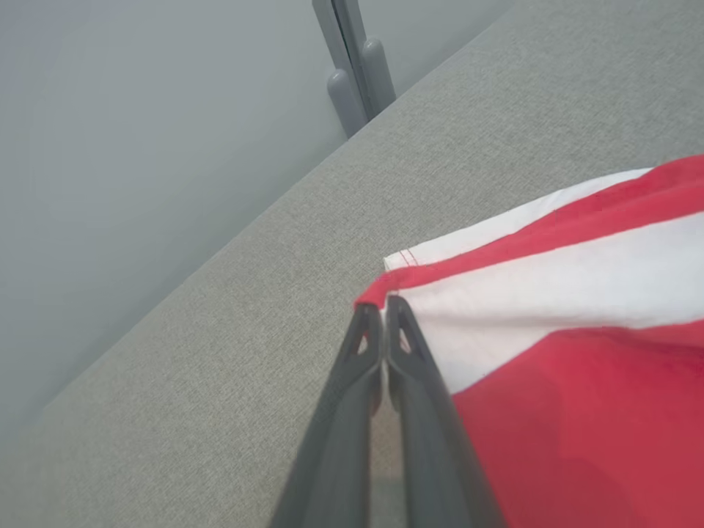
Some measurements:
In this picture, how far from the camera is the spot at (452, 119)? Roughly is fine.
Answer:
27 centimeters
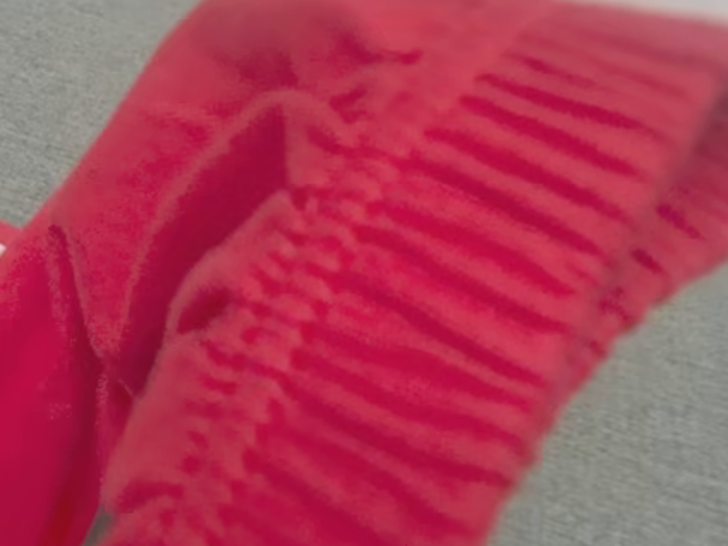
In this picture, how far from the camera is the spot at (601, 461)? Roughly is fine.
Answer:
19 centimeters
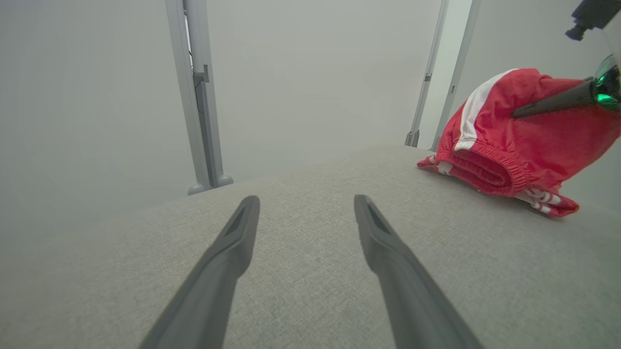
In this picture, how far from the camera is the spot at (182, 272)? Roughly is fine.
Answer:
17 centimeters
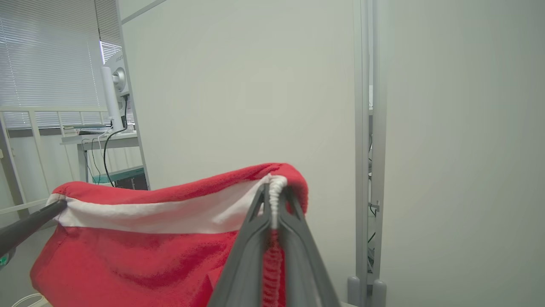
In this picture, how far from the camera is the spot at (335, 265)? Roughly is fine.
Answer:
64 centimeters
